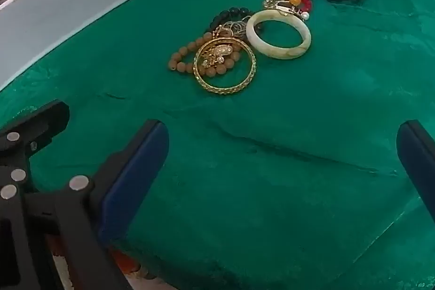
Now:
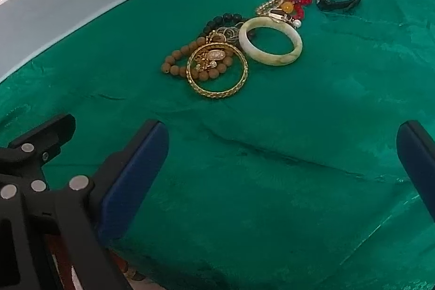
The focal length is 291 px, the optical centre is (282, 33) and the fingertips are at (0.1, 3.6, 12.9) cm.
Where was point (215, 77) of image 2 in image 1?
[222, 72]
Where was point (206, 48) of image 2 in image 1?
[213, 43]
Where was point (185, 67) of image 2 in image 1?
[191, 64]
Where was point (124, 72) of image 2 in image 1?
[129, 70]
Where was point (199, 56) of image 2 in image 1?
[206, 52]
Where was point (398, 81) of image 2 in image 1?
[409, 72]
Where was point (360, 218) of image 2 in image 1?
[374, 214]
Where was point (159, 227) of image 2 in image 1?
[167, 226]
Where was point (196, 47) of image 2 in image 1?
[202, 42]
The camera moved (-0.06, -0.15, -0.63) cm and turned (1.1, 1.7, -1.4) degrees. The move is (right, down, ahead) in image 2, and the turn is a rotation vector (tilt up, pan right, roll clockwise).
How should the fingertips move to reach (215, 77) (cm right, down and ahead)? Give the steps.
In image 1: (222, 72)
Lens distortion: small
Without the rotation = (222, 72) rotated by (-1.1, -1.7, 1.4) degrees = (212, 76)
Disparity in x = 212 − 215 = -3 px, too small to triangulate
Depth by eye ≈ 31.0 cm
Right of the camera ≈ -7.3 cm
Down from the camera ≈ 4.7 cm
From the fingertips = (right, down, depth) − fingertips = (-7.3, 4.7, 31.0) − (0.1, 3.6, 12.9) = (-7.4, 1.1, 18.1) cm
If I closed now, would that point be between the fingertips? no
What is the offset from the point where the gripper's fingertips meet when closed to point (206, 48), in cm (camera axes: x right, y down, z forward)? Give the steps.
In image 1: (213, 43)
Lens distortion: small
Without the rotation = (213, 43) rotated by (-1.1, -1.7, 1.4) degrees = (203, 47)
Disparity in x = 203 − 206 = -3 px, too small to triangulate
Depth by eye ≈ 32.4 cm
Right of the camera ≈ -8.6 cm
Down from the camera ≈ 1.6 cm
From the fingertips = (right, down, depth) − fingertips = (-8.6, 1.6, 32.4) − (0.1, 3.6, 12.9) = (-8.7, -2.0, 19.5) cm
If I closed now, would that point be between the fingertips? no
